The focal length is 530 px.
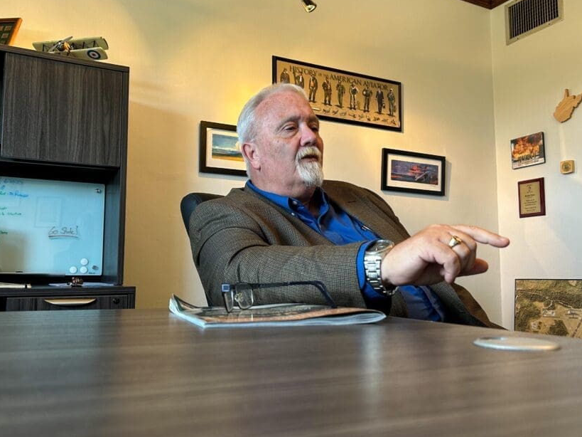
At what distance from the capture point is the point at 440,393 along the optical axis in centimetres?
30

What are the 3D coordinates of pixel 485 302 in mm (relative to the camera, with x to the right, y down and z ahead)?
(1345, 581, 3694)

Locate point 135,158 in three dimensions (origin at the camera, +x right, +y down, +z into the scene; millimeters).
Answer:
(-781, -301, 2683)

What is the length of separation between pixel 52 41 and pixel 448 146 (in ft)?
8.38

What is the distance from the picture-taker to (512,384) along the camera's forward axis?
1.08 ft

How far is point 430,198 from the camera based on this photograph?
357 cm

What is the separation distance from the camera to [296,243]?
1431 mm

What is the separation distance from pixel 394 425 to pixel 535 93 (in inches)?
152

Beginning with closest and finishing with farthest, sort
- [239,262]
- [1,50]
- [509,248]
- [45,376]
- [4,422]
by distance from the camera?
[4,422]
[45,376]
[239,262]
[1,50]
[509,248]

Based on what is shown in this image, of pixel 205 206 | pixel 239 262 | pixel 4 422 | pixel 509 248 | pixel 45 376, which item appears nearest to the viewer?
pixel 4 422

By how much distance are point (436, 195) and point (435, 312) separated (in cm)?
227

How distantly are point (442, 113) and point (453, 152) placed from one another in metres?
0.28

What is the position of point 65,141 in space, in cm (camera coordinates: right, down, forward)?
(-91, -31, 215)

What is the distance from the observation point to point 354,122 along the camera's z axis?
10.9 feet

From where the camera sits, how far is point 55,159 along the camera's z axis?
7.00 ft

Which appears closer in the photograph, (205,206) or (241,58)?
(205,206)

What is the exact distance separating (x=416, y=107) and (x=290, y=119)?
1899 millimetres

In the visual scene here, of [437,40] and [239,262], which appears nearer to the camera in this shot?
[239,262]

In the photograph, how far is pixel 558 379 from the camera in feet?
1.14

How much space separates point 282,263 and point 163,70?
2048mm

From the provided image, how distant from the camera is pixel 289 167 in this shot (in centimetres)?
188

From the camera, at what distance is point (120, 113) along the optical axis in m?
2.26

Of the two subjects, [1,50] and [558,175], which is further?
[558,175]
